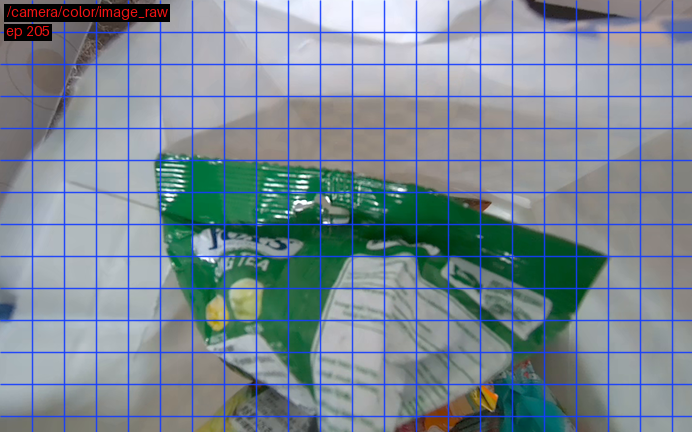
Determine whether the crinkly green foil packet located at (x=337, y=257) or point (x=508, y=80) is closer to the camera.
the crinkly green foil packet located at (x=337, y=257)
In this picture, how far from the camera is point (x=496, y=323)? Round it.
8 cm
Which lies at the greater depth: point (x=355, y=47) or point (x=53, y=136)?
point (x=355, y=47)
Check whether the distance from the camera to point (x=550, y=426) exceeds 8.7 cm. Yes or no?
yes
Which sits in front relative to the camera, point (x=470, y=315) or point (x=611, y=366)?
point (x=470, y=315)
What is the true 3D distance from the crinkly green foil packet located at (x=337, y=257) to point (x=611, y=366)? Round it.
20 cm
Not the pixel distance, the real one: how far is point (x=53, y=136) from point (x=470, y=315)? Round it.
11 cm
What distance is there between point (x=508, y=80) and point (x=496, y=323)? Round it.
8 cm
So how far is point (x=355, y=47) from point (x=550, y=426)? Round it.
23 cm
